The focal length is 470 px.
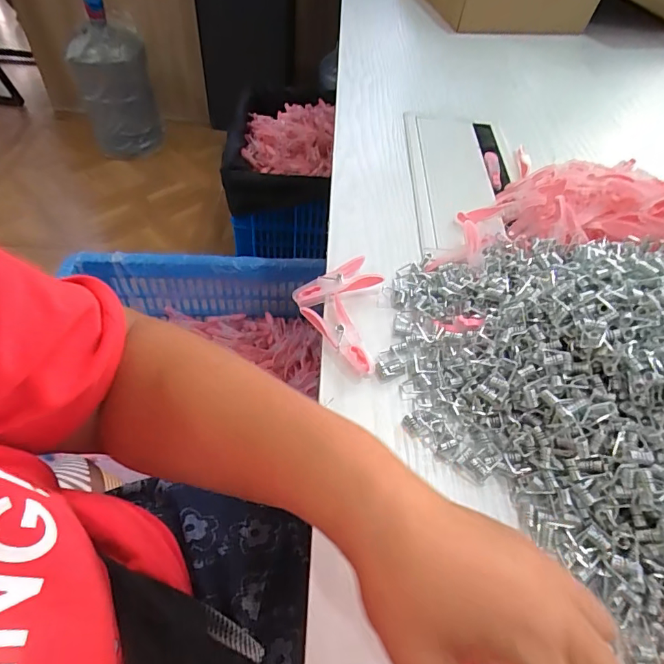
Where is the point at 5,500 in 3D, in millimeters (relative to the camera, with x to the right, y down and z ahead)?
(-132, 68, 188)

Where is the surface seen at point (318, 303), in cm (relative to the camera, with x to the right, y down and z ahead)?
(-1.2, -2.6, 41.0)

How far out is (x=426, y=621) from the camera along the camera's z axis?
7.29 inches

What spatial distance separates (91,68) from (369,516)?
1.995m

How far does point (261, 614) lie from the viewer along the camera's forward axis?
0.397 meters

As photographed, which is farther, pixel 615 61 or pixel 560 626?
pixel 615 61

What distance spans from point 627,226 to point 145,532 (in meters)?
0.498

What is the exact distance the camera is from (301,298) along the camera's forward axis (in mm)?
409

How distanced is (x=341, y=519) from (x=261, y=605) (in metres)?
0.242

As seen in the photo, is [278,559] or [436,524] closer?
[436,524]

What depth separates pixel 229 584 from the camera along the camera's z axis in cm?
40.0

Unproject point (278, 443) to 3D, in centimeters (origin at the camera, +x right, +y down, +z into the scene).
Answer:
(-2.7, 5.6, 23.4)

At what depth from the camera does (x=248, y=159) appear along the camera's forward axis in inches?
47.98

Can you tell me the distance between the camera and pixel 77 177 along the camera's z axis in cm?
181.9

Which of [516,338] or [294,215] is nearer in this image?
[516,338]

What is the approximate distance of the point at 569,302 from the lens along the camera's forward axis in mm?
348

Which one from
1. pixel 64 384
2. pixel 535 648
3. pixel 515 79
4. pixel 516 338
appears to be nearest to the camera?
pixel 535 648

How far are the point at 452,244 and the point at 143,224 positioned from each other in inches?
56.27

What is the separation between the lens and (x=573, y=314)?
33.9 centimetres

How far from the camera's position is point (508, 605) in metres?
0.180

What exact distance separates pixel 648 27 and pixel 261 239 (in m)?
0.900

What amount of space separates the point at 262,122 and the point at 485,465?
117.3 cm

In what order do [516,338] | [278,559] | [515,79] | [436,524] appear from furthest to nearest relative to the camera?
1. [515,79]
2. [278,559]
3. [516,338]
4. [436,524]
